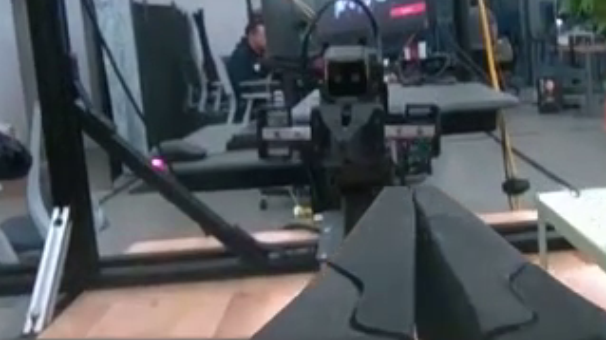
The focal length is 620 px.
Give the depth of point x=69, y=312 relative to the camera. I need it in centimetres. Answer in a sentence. Point x=69, y=312 sits about 74.8 cm away.
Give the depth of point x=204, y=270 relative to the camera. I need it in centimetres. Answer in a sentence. Point x=204, y=270 sits about 79.5 cm away.
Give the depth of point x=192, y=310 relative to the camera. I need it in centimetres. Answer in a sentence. Point x=192, y=310 sits about 71.2 cm away.
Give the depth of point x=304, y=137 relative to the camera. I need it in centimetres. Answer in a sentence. Point x=304, y=137 sits about 62.0 cm away.
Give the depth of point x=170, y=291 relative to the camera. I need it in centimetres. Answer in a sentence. Point x=170, y=291 sits about 76.9 cm away.
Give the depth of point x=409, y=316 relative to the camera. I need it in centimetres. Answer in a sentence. Point x=409, y=316 sits about 6.5 cm away.
